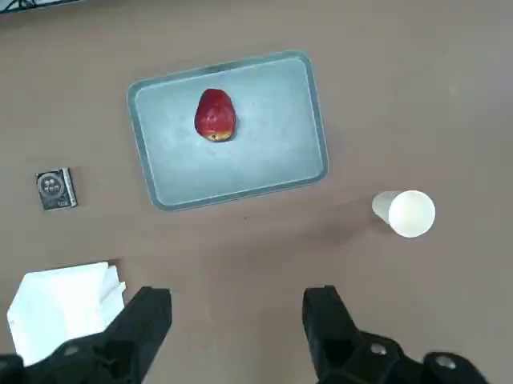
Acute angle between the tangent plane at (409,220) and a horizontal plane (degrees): 2
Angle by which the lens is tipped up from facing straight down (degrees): 6
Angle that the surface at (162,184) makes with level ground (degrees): 1
